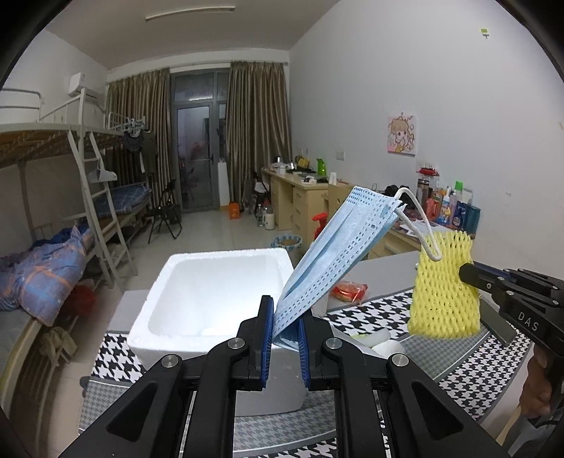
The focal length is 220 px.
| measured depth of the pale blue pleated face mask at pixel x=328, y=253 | 0.10 meters. |
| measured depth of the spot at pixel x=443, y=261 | 0.17 meters. |
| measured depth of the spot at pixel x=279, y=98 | 3.14 meters. |
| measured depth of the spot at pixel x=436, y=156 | 1.05 meters. |
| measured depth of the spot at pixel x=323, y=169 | 2.50 meters. |
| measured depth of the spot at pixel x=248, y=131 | 3.25 meters. |
